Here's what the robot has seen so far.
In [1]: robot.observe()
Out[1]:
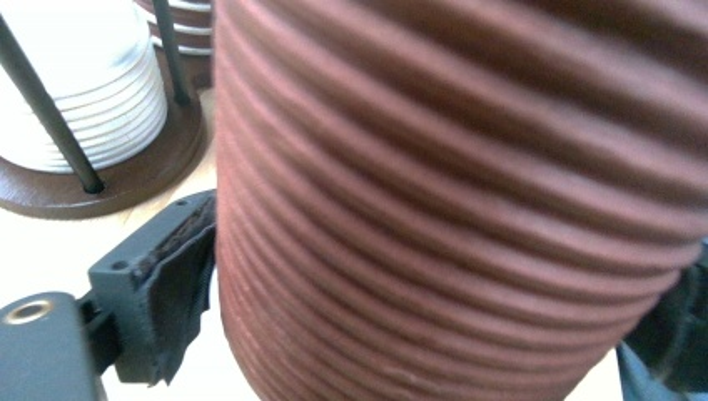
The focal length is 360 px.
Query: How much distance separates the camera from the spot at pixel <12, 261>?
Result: 14.6 cm
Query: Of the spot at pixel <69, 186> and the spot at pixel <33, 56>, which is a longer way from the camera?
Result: the spot at pixel <69, 186>
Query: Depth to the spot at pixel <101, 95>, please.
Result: 13.7 cm
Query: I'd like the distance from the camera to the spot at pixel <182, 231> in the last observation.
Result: 7.2 cm
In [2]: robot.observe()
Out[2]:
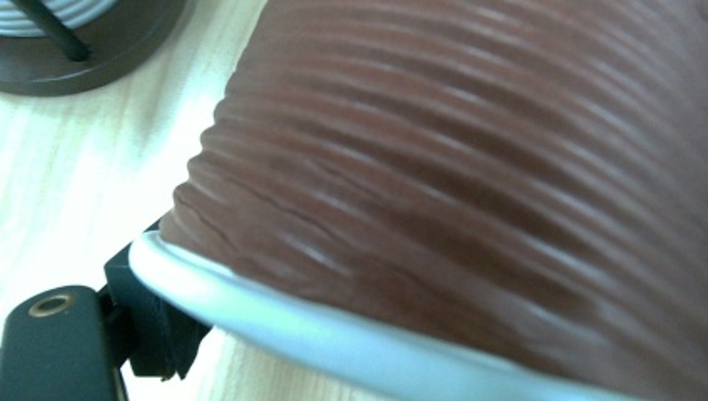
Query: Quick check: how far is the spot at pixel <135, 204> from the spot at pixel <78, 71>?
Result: 5.2 cm
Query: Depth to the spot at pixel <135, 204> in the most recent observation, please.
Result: 13.6 cm
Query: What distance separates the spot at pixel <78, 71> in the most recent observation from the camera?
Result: 13.0 cm
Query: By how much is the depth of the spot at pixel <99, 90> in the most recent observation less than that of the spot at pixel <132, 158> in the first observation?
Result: 2.9 cm
